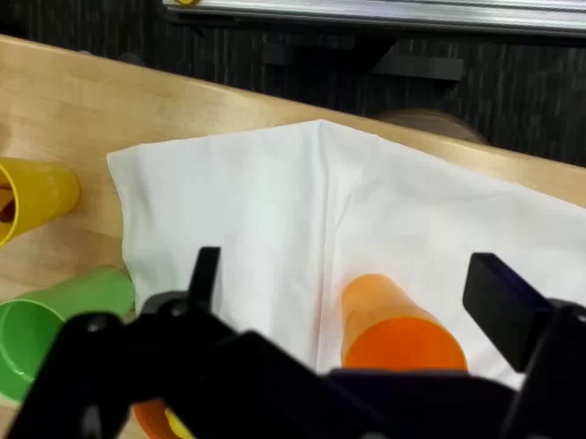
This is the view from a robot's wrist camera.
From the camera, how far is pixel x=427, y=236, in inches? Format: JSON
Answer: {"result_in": 18.2}
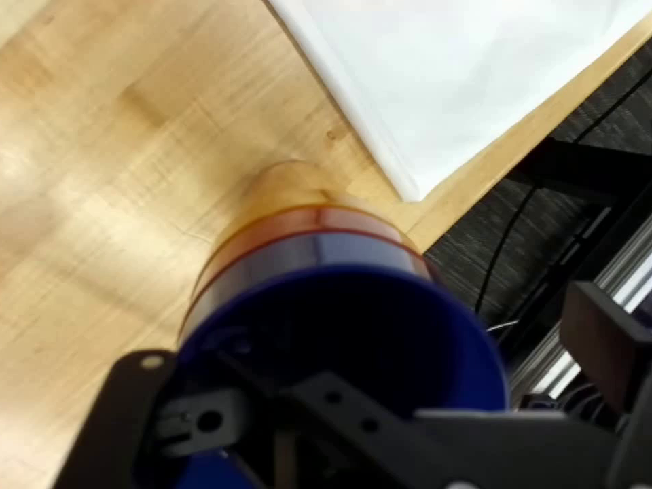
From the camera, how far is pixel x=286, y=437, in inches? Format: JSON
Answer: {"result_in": 3.7}
